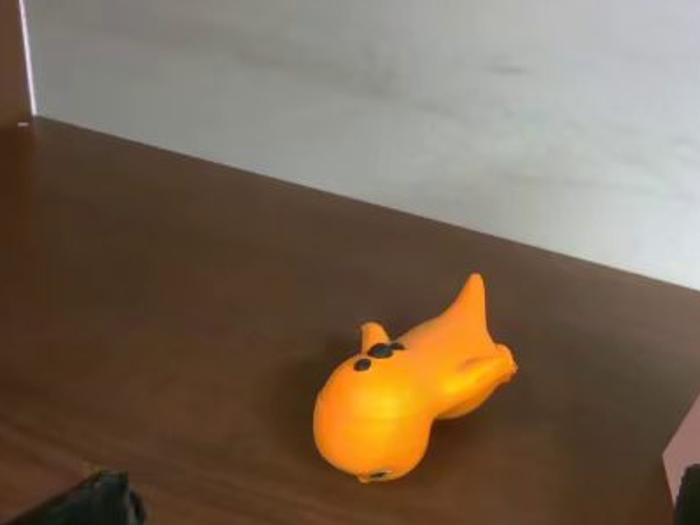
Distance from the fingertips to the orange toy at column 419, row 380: 203 mm.
